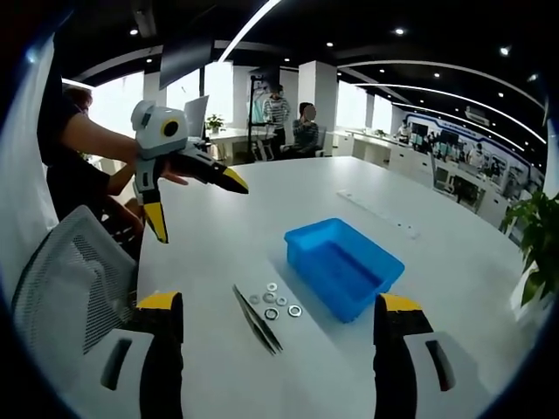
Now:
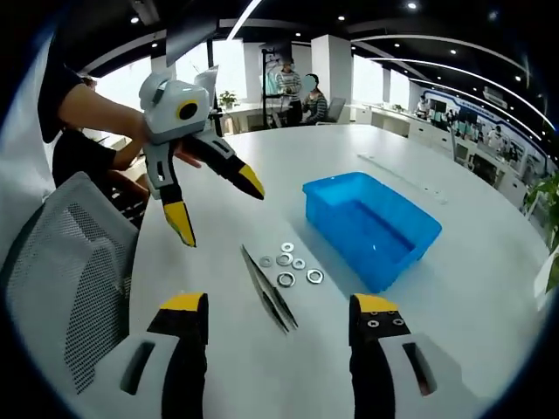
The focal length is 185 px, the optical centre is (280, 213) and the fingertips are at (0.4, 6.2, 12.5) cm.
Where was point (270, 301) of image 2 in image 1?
[260, 331]
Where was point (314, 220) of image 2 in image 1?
[294, 263]
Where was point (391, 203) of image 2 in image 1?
[360, 245]
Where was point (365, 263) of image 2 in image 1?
[335, 301]
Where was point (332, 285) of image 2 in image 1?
[309, 318]
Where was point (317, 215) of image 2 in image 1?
[296, 259]
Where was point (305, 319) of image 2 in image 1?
[288, 346]
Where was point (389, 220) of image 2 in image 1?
[359, 259]
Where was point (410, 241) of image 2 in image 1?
[377, 277]
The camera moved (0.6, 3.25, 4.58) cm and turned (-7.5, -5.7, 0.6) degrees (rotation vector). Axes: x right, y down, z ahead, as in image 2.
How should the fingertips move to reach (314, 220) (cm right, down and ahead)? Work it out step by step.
Same point in image 1: (294, 263)
Lens distortion: too large to triangulate
Depth by eye ≈ 24.8 cm
Right of the camera = (x - centre x) · depth / focal length = (314 - 280) · 24.8 / 185 = 4.6 cm
Down from the camera = (y - centre y) · depth / focal length = (220 - 213) · 24.8 / 185 = 0.9 cm
Offset = (right, down, depth) - fingertips = (4.6, 0.9, 24.8) - (0.4, 6.2, 12.5) = (4.2, -5.3, 12.3) cm
Between the fingers? no
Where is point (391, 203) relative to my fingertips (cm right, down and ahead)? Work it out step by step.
Same point in image 1: (360, 245)
Lens distortion: too large to triangulate
Depth by eye ≈ 23.7 cm
Right of the camera ≈ 16.3 cm
Down from the camera ≈ -1.4 cm
Offset = (right, down, depth) - fingertips = (16.3, -1.4, 23.7) - (0.4, 6.2, 12.5) = (15.9, -7.6, 11.2) cm
Between the fingers? no
